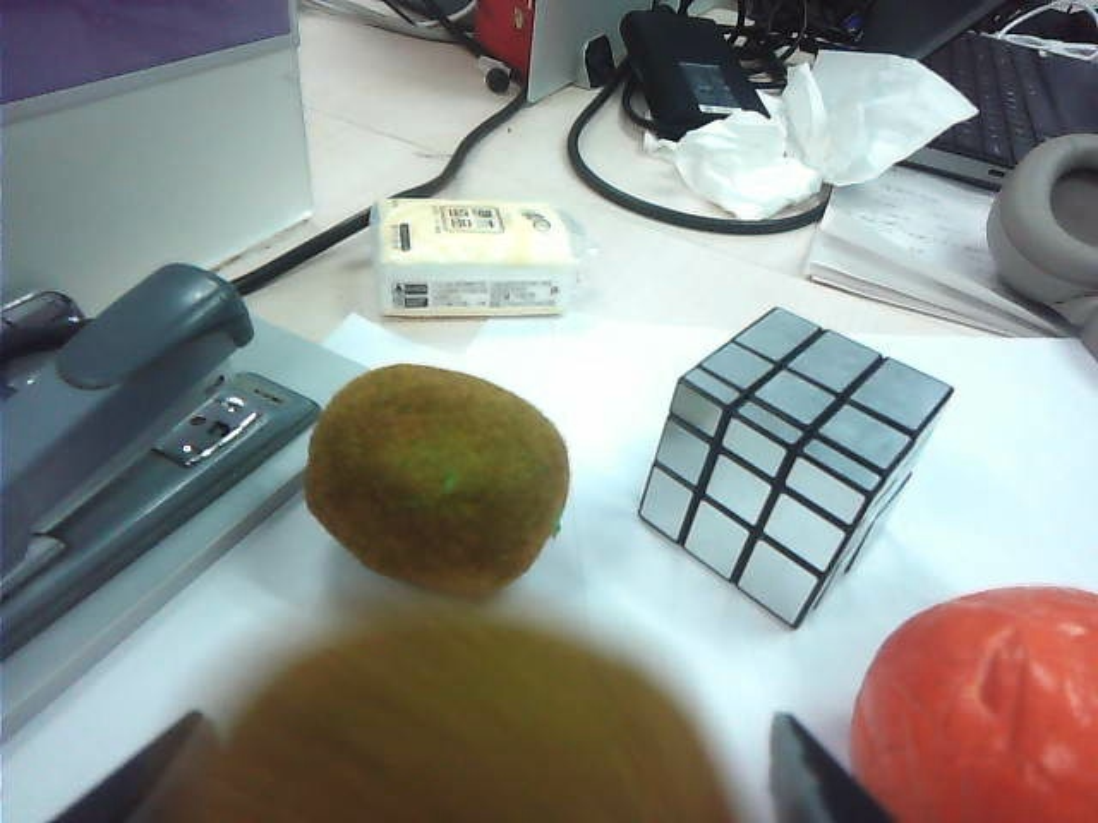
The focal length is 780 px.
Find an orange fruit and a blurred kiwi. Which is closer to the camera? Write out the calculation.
Orange fruit: pixel (987, 703), depth ≈ 13.8 cm
Blurred kiwi: pixel (465, 722), depth ≈ 18.6 cm
Comparison: 13.8 < 18.6
Answer: orange fruit
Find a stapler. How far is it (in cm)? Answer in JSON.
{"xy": [120, 431], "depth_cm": 19.5}
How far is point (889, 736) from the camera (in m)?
0.15
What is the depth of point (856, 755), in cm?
16.5
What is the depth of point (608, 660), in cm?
20.5
